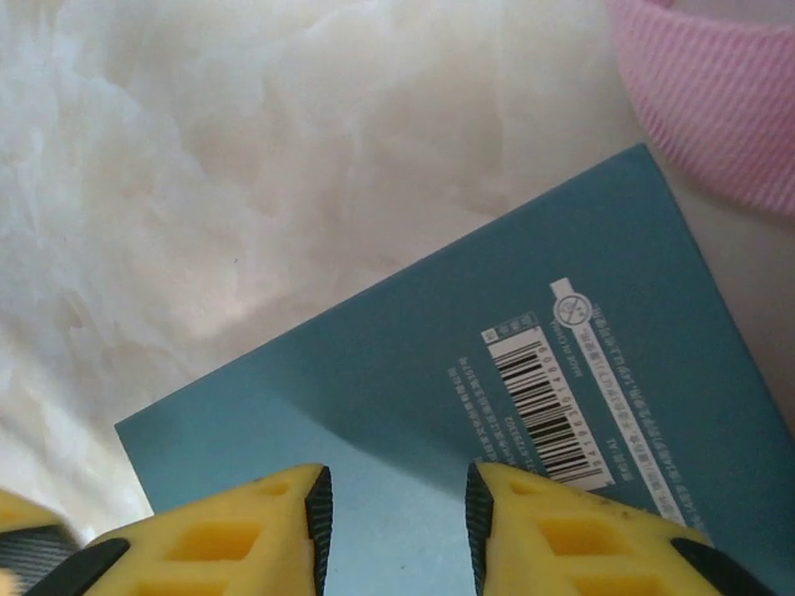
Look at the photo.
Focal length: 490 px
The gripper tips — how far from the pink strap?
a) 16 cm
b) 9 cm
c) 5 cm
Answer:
b) 9 cm
